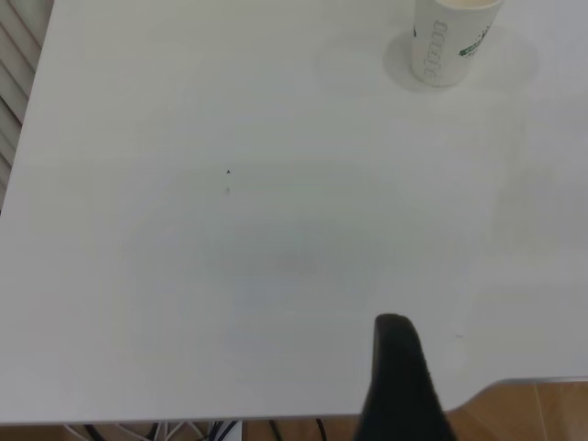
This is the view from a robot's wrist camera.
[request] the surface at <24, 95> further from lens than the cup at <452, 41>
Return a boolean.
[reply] true
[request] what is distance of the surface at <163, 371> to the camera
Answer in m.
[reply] The surface at <163, 371> sits about 0.468 m away.
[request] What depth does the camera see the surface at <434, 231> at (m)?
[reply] Close to 0.519 m.
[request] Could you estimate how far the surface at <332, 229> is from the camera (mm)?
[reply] Around 522 mm.
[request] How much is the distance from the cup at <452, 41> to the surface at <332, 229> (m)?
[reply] Roughly 0.204 m in a straight line.
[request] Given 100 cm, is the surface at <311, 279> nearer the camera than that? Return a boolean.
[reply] true
